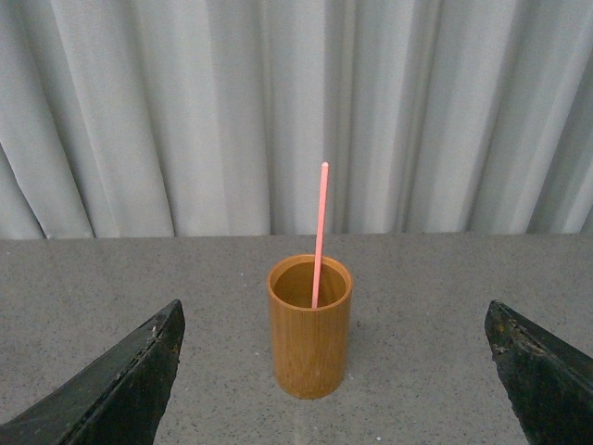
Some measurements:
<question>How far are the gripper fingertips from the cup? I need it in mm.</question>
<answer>roughly 240 millimetres</answer>
